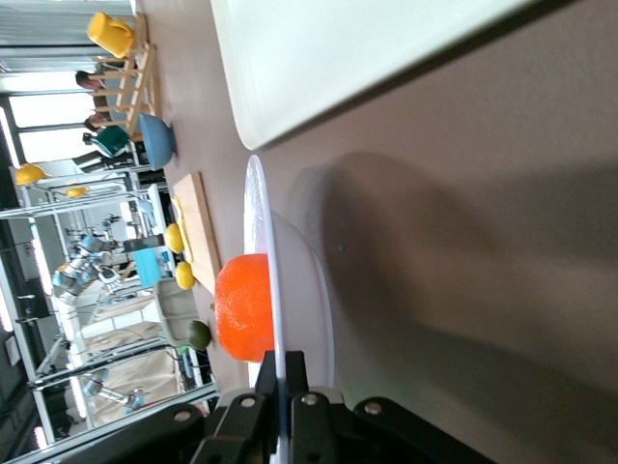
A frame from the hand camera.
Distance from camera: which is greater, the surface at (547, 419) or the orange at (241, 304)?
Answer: It would be the orange at (241, 304).
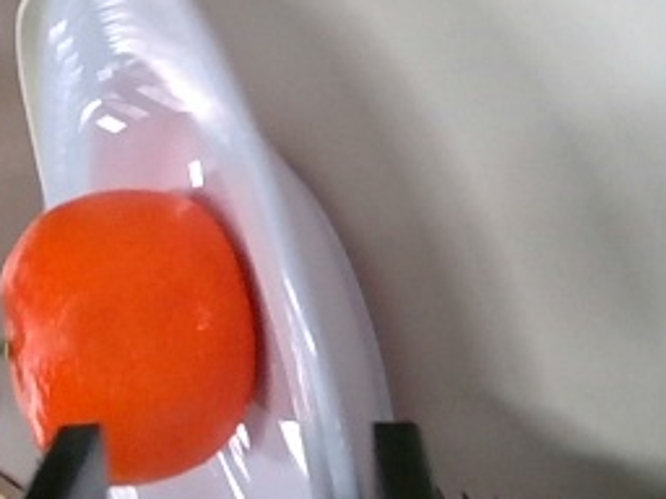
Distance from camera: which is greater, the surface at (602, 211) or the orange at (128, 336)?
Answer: It would be the orange at (128, 336).
